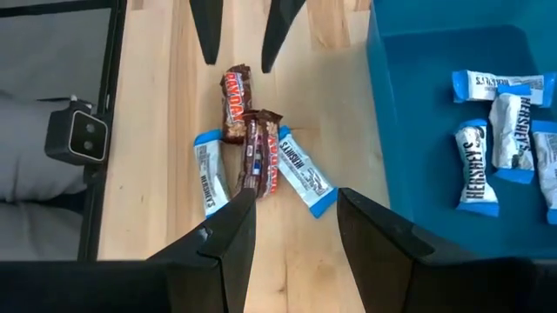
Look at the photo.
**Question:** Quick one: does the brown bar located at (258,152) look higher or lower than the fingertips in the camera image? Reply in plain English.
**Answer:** In the camera image, the brown bar located at (258,152) appears higher than the fingertips.

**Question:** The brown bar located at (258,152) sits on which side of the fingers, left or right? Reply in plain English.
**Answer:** Pretty sure it's left.

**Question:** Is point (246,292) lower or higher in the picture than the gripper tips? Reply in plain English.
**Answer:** Point (246,292) is lower in the picture.

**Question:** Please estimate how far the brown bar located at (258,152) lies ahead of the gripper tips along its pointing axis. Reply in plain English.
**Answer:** The brown bar located at (258,152): 0.143 m.

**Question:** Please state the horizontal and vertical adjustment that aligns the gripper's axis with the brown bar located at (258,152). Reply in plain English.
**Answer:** You'd move 0.028 m left and 0.031 m down.

